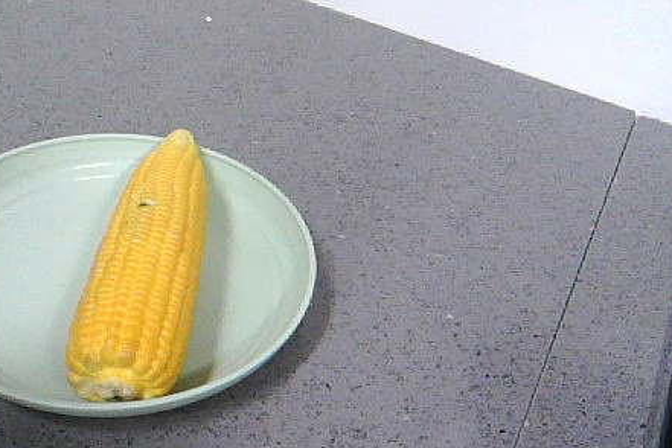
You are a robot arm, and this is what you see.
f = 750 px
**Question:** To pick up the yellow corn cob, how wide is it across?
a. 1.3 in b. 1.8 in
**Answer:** b

